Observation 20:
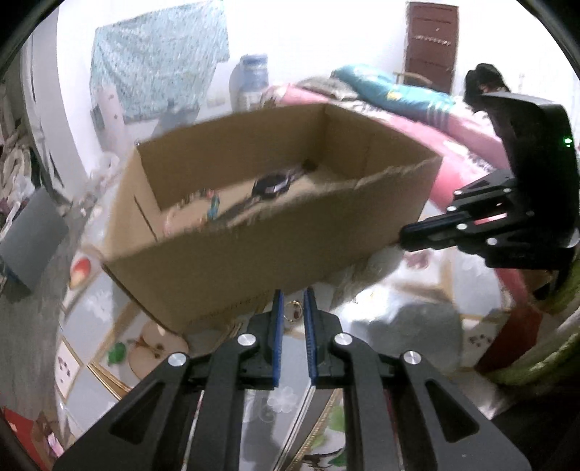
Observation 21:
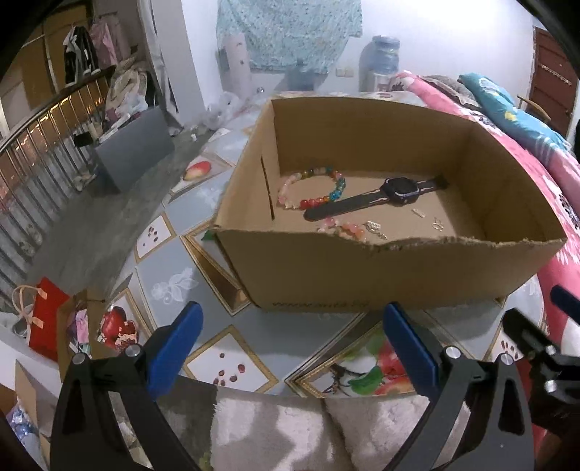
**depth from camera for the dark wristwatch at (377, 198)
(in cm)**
26.7cm

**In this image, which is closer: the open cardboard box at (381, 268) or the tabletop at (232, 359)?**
the open cardboard box

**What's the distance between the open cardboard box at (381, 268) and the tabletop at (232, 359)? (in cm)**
14.0cm

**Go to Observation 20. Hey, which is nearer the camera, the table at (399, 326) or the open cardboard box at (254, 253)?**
the open cardboard box

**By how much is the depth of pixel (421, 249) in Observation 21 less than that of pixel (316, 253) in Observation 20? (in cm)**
7.4cm

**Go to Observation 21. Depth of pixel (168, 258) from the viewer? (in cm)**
23.3cm

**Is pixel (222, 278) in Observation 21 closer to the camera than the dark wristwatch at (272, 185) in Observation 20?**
yes

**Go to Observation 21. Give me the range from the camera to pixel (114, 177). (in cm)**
101.2cm

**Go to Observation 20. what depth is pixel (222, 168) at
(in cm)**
29.3cm

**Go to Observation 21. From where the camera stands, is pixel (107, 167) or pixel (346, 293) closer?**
pixel (346, 293)

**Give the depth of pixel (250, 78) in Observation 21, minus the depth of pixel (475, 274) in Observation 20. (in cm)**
136.4cm

